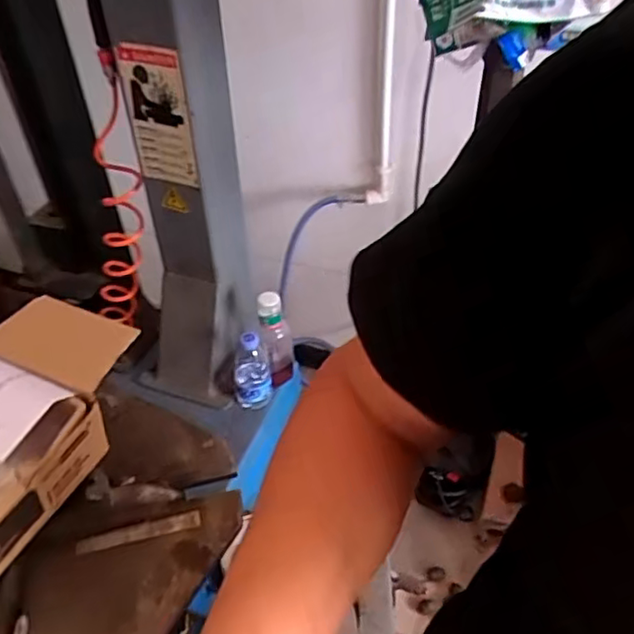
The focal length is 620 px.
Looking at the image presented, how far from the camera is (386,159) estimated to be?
1.378 meters

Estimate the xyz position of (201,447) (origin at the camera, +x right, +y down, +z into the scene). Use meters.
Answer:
(-0.166, 0.187, 0.886)

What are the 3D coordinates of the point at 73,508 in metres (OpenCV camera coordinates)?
(-0.307, 0.242, 0.781)

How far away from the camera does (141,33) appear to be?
0.982 meters

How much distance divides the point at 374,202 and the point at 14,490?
1.042m

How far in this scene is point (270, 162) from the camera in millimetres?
1599

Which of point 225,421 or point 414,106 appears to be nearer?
point 225,421

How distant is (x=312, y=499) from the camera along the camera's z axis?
0.342 meters

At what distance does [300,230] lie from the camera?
4.800 feet

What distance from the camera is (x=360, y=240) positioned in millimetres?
1610

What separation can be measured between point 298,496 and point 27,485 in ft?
1.413

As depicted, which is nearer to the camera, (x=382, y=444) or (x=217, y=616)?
(x=217, y=616)

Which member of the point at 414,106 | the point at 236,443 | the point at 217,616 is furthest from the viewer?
the point at 414,106

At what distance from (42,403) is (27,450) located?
0.056 m

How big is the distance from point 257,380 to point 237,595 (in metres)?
0.846

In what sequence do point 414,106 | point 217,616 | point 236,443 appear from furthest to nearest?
point 414,106 → point 236,443 → point 217,616

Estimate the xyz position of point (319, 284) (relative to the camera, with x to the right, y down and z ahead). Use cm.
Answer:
(0.7, -8.7, 165.0)

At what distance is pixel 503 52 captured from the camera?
0.670m

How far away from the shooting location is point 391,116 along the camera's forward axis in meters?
1.292

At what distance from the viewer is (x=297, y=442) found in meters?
0.360

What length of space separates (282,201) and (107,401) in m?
0.946

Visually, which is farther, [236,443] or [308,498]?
[236,443]

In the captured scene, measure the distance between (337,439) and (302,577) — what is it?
0.078m
